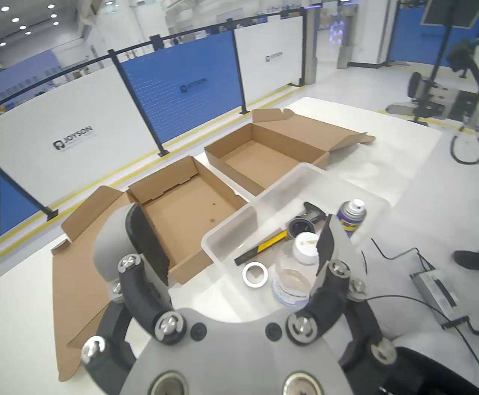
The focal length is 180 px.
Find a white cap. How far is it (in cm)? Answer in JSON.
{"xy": [305, 251], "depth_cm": 18.6}
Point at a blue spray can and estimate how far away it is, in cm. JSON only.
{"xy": [351, 214], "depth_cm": 29.8}
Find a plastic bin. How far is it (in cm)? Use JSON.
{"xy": [268, 213], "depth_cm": 42.1}
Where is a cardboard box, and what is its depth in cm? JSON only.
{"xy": [255, 155], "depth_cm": 62.0}
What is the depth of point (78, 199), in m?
2.000
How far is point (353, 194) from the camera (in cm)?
35.4
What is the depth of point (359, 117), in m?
0.696
